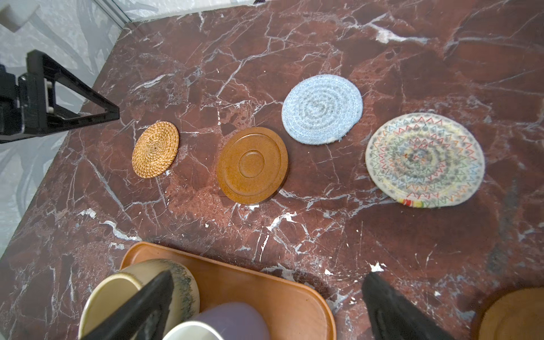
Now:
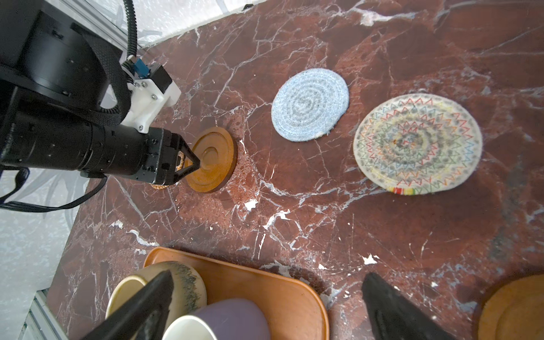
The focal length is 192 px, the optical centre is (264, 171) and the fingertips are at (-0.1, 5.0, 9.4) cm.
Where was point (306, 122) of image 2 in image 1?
[319, 126]
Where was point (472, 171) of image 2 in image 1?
[475, 191]
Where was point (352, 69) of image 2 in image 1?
[366, 81]
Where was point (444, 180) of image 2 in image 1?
[451, 197]
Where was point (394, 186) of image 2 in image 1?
[404, 197]
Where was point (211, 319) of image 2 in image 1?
[216, 325]
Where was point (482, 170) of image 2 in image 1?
[482, 190]
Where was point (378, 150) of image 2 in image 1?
[390, 162]
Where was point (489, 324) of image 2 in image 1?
[488, 332]
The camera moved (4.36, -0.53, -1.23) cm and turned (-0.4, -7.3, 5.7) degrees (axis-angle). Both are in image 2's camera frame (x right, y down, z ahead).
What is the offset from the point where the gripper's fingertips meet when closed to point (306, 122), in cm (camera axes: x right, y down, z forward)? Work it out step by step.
In image 1: (319, 126)
Lens distortion: small
Corrected for the turn = (319, 126) rotated by (0.4, 7.3, -5.7) degrees = (342, 116)
Shift in x = 342 - 306 = 36 px
Pixels from centre = 342 - 264 = 78 px
Depth = (focal length · move right - pixels from centre · move ahead) / shift = (192 · 4.36 - 78 · (-1.23)) / 36 = (837.12 - (-95.94)) / 36 = 933.06 / 36 = 25.9 cm
Right of the camera ≈ 5.7 cm
Down from the camera ≈ -6.2 cm
From the fingertips = (right, down, depth) - fingertips = (5.7, -6.2, 25.9) - (-0.1, 5.0, 9.4) = (5.8, -11.2, 16.5) cm
Between the fingers? no
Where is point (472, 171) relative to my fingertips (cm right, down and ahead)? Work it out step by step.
In image 1: (475, 191)
Lens distortion: small
Corrected for the turn = (475, 191) rotated by (0.4, 7.3, -5.7) degrees = (539, 167)
Shift in x = 539 - 472 = 67 px
Pixels from centre = 539 - 264 = 275 px
Depth = (focal length · move right - pixels from centre · move ahead) / shift = (192 · 4.36 - 275 · (-1.23)) / 67 = (837.12 - (-338.25)) / 67 = 1175.37 / 67 = 17.5 cm
Right of the camera = (x - centre x) · depth / focal length = (472 - 264) · 17.5 / 192 = 19.0 cm
Down from the camera = (y - centre y) · depth / focal length = (171 - 171) · 17.5 / 192 = 0.0 cm
From the fingertips = (right, down, depth) - fingertips = (19.0, 0.0, 17.5) - (-0.1, 5.0, 9.4) = (19.1, -5.0, 8.1) cm
Between the fingers? no
